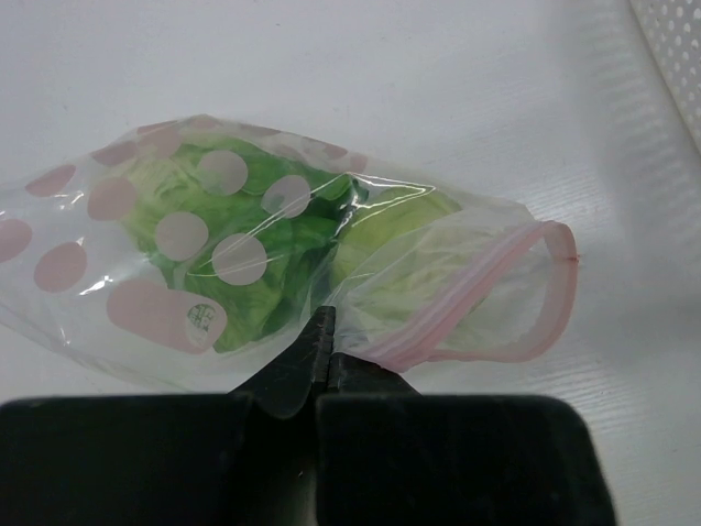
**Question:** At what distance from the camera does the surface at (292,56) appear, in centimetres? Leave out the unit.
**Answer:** 34.3

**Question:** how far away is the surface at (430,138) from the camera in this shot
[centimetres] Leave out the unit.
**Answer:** 32.2

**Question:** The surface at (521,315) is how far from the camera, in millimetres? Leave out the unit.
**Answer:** 291

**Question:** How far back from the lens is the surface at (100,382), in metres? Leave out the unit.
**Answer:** 0.331

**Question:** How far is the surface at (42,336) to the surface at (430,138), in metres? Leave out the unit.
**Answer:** 0.330

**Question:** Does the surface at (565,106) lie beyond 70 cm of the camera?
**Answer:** No

